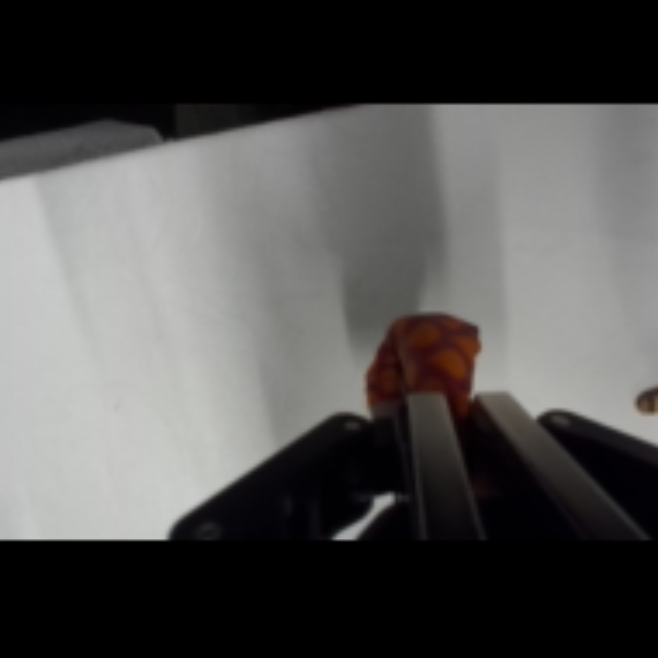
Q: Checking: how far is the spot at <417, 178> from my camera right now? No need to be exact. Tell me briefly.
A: Roughly 21 cm.
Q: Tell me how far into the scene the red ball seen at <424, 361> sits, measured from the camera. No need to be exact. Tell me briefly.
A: Its depth is about 13 cm.
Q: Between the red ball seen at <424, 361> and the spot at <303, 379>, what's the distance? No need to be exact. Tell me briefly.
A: roughly 12 cm
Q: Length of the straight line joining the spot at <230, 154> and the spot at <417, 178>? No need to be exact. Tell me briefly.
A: Around 9 cm, point to point.
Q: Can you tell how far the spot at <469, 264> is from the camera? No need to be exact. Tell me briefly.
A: That's 22 cm.
